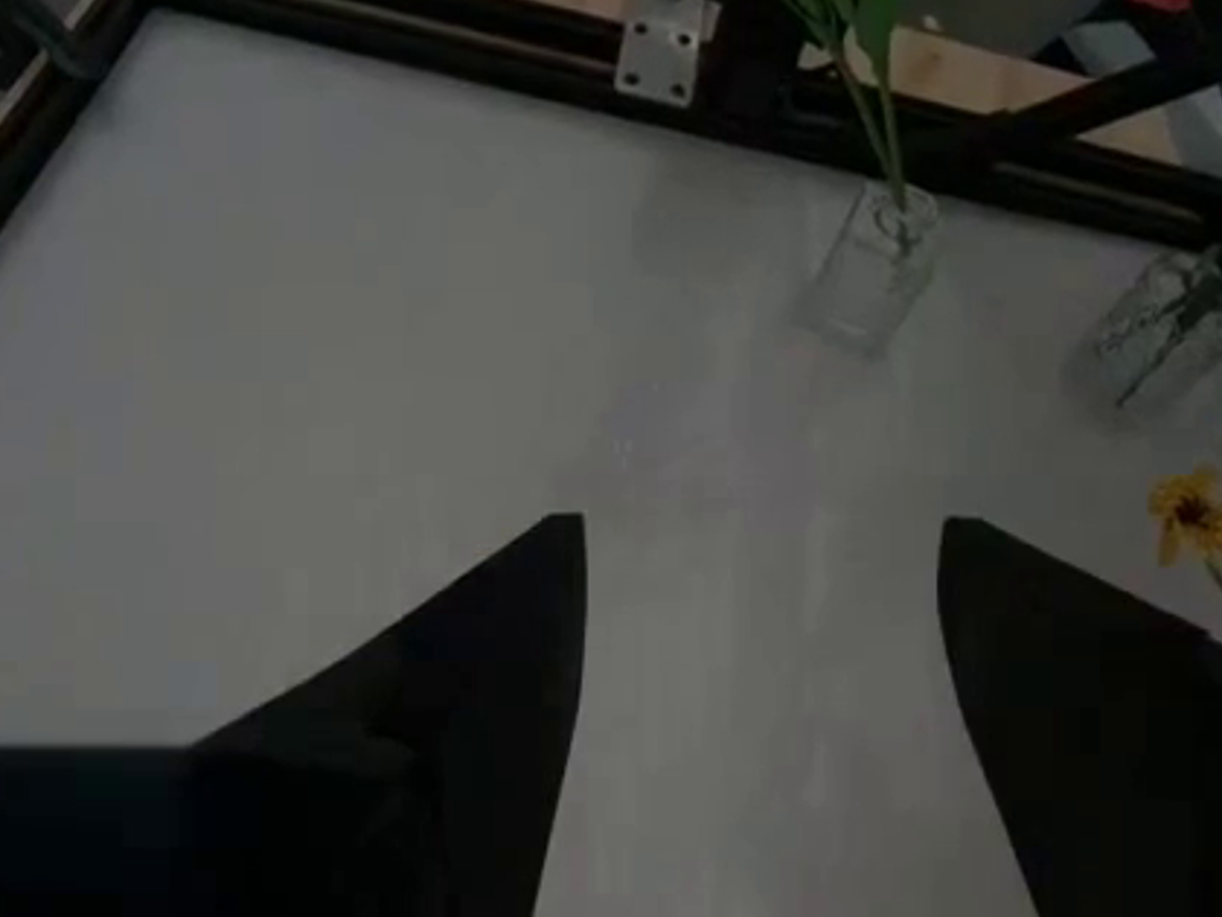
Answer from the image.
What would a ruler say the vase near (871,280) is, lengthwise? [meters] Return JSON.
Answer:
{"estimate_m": 0.097}
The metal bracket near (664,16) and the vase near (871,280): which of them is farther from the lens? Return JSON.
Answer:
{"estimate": "metal bracket"}
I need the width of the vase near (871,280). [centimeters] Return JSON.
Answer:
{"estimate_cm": 5.4}
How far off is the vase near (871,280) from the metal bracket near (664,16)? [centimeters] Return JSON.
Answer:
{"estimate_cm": 26.8}
